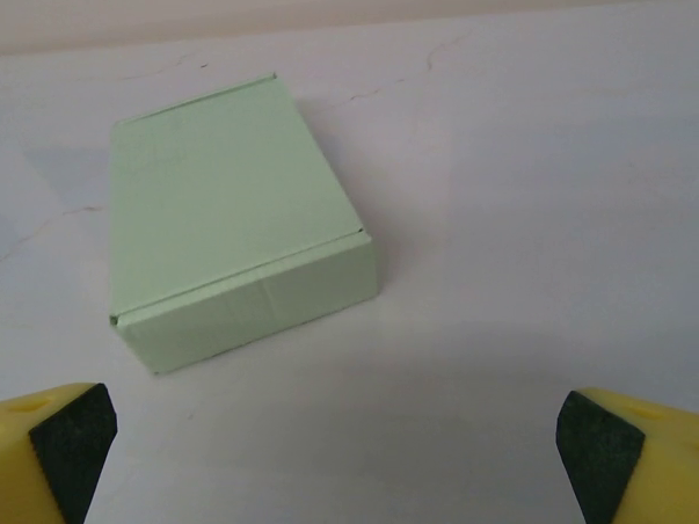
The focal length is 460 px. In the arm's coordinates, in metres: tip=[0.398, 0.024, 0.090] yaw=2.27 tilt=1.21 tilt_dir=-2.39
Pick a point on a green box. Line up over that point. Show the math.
Green box: at (241, 242)
Where the gripper would land: (365, 505)
Gap right in the image ≈ -0.042 m
Gap up in the image ≈ 0.086 m
Image right, in the arm's axes = (cos(yaw), sin(yaw)) = (cos(2.27), sin(2.27)) = (-0.644, 0.765)
Image up, in the arm's axes = (-sin(yaw), cos(yaw)) = (-0.765, -0.644)
Move = gap right × image right + gap up × image up = -0.042 × (-0.644, 0.765) + 0.086 × (-0.765, -0.644) = (-0.039, -0.088) m
Goal = tip + move = (0.398, 0.024) + (-0.039, -0.088) = (0.359, -0.064) m
Distance to move = √((-0.039)² + (-0.088)²) = 0.096 m
Lined up already (within 0.02 m)? 0.096 ≥ 0.02, so no
